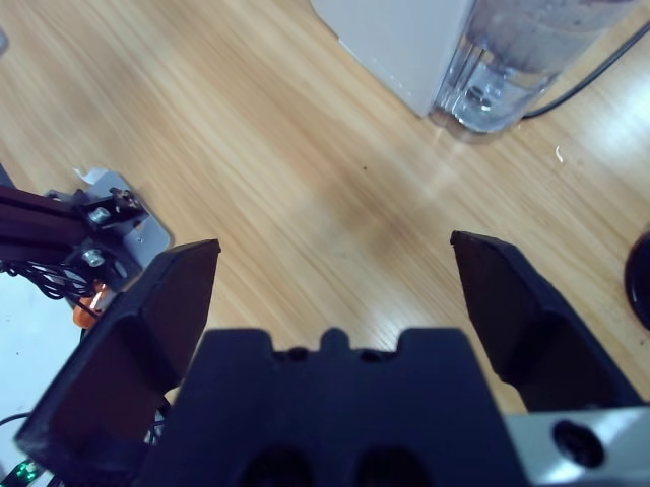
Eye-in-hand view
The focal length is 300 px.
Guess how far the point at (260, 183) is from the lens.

Around 12.4 in

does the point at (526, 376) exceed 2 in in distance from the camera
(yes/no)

Yes

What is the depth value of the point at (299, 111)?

Around 12.5 in

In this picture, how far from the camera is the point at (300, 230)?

Around 12.0 in

